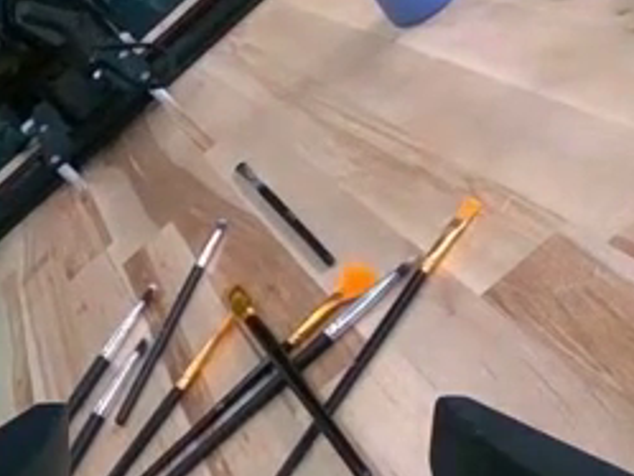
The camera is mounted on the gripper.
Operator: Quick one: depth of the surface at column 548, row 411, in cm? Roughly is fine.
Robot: About 28 centimeters.
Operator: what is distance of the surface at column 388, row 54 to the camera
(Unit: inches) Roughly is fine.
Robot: 21 inches, roughly.
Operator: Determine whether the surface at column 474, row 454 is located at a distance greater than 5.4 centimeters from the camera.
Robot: yes
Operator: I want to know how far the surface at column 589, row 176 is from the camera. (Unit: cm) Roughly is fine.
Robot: 35 centimeters.
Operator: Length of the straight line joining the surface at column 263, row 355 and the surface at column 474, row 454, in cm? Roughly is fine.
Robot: approx 29 centimeters
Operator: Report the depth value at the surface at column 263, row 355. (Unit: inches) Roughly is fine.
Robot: Roughly 15 inches.
